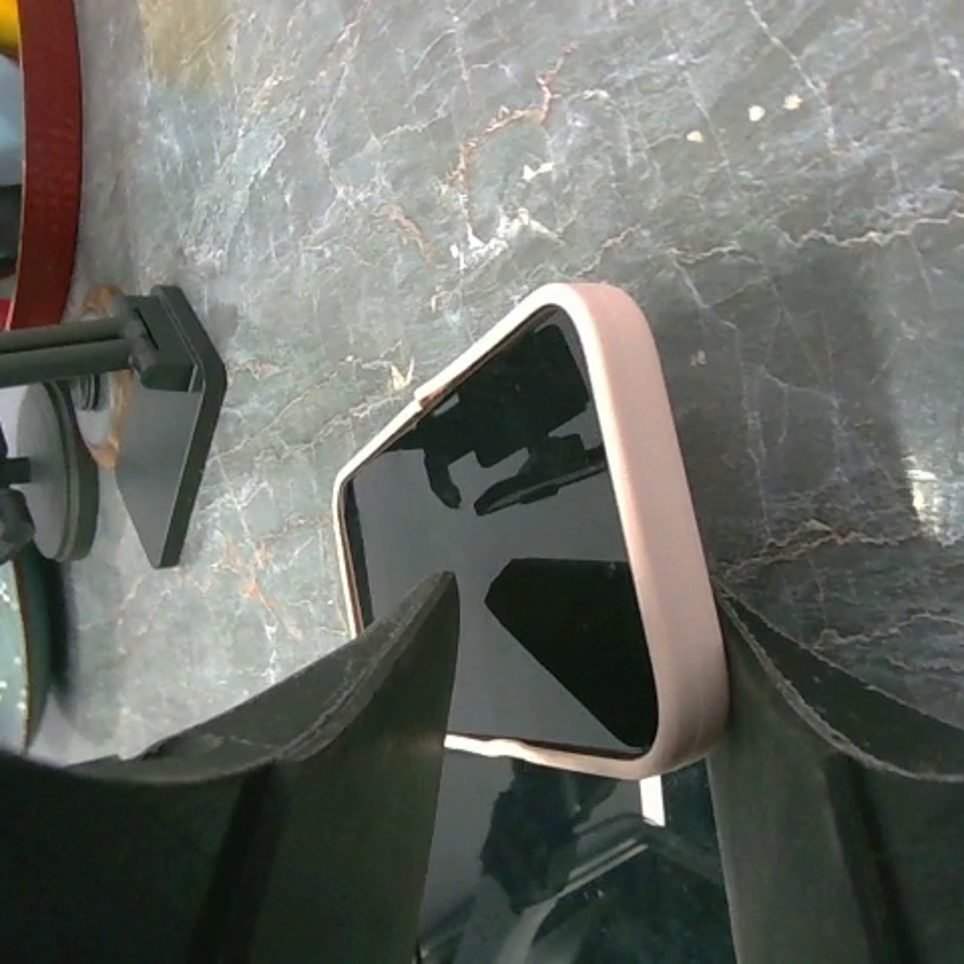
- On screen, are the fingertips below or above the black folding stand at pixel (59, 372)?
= below
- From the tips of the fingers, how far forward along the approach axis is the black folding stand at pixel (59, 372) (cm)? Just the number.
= 13.9
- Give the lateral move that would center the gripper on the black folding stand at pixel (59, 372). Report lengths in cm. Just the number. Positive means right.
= -19.2
